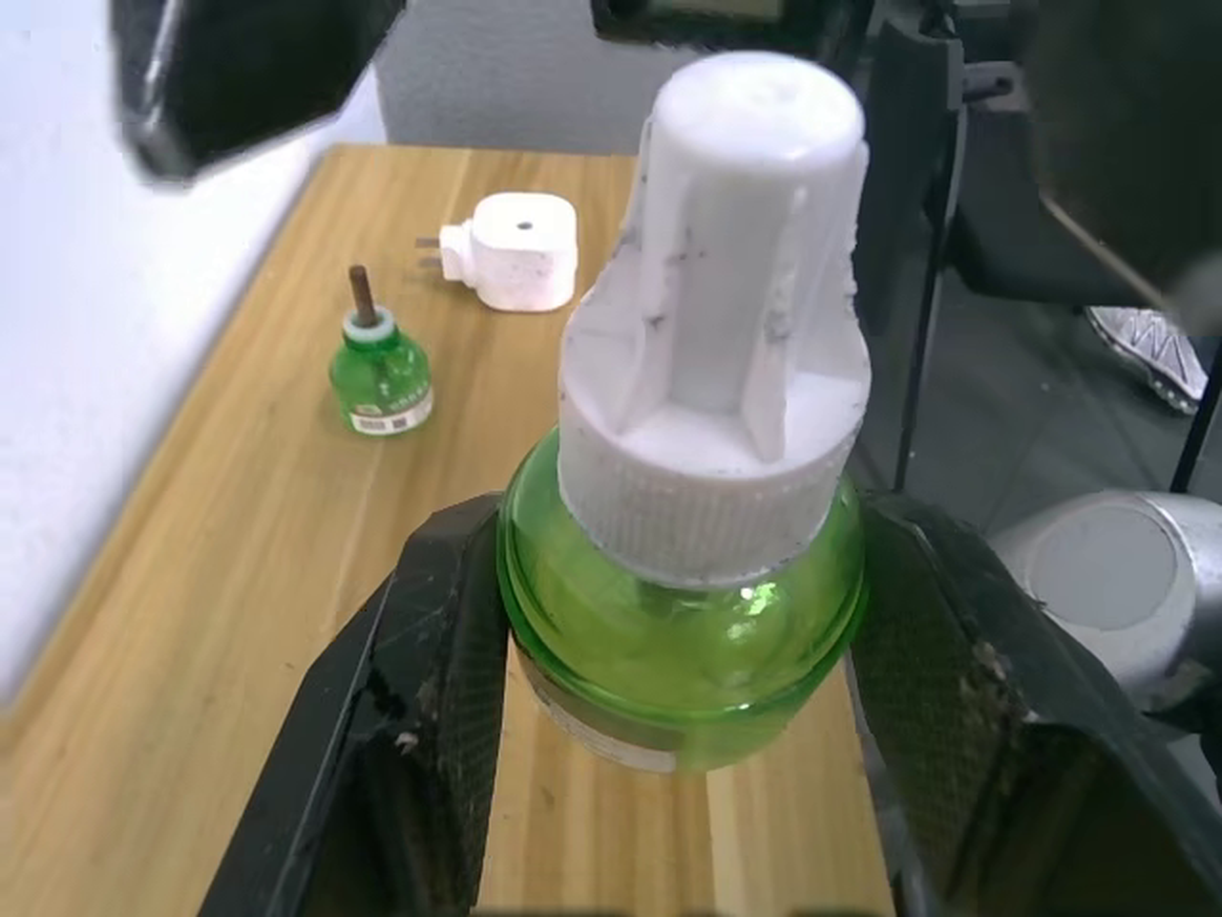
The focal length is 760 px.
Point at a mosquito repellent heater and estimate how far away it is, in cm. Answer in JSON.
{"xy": [516, 251], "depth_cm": 38.8}
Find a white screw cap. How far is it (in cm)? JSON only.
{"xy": [724, 325], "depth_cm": 5.6}
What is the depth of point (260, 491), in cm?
32.4
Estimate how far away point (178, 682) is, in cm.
26.1
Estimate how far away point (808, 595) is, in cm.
7.6
